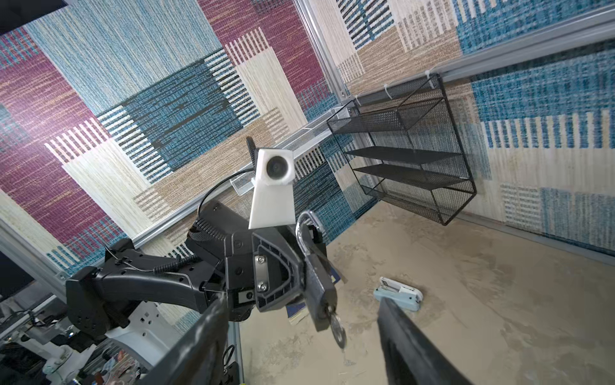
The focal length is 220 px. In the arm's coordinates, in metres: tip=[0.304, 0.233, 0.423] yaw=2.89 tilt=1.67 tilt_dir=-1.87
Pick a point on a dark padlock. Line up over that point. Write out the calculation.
Dark padlock: at (319, 287)
Where the gripper would land: below the picture
Gap right in the picture: about 0.003 m
Gap up in the picture: about 0.027 m
Picture right, in the arm's axes = (cos(yaw), sin(yaw)) = (cos(2.89), sin(2.89)) = (-0.969, 0.249)
Picture up, in the arm's axes = (-sin(yaw), cos(yaw)) = (-0.249, -0.969)
Move = gap right * picture right + gap up * picture up = 0.003 * (-0.969, 0.249) + 0.027 * (-0.249, -0.969) = (-0.010, -0.025) m
New position = tip + move = (0.304, 0.233) + (-0.010, -0.025) = (0.294, 0.208) m
Distance to move = sqrt((-0.010)^2 + (-0.025)^2) = 0.027 m
Lined up to begin with (within 0.02 m)? 0.027 >= 0.02, so no
